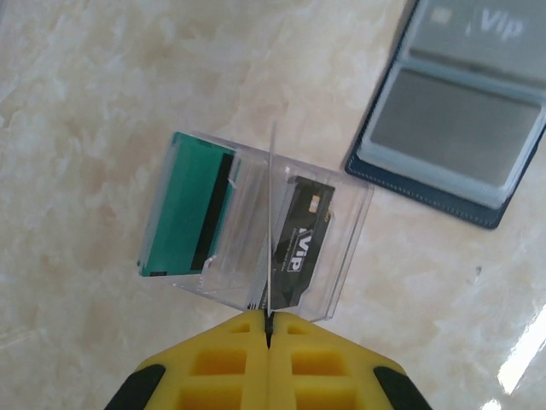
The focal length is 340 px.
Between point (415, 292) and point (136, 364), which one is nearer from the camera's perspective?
point (415, 292)

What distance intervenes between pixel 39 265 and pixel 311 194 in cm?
31.0

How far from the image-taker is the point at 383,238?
0.238 metres

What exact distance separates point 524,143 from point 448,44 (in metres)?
0.078

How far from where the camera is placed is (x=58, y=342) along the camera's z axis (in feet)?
1.126

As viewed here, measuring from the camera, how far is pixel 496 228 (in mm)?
214

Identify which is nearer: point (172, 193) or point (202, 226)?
point (172, 193)

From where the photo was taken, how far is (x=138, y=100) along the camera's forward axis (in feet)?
1.015

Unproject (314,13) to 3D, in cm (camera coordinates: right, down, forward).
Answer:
(3.6, -14.9, 25.5)

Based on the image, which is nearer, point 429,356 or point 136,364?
point 429,356

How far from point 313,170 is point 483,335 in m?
0.158

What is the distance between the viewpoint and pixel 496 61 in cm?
20.4

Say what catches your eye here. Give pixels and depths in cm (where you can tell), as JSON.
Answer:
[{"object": "table", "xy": [86, 85], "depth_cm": 33.1}, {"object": "clear box", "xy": [350, 231]}, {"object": "thin grey card", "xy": [271, 222]}, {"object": "wallet", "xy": [452, 128], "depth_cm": 21.3}, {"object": "teal card", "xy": [192, 206], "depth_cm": 22.0}, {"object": "black card", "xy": [303, 240], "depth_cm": 22.3}]

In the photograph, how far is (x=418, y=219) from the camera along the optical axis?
0.230 m

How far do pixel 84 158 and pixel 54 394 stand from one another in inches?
9.70

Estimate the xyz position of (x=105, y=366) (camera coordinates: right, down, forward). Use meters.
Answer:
(-0.157, 0.153, 0.322)

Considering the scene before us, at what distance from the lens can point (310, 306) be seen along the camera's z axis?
0.832 feet

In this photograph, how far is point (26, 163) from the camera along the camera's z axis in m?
0.359
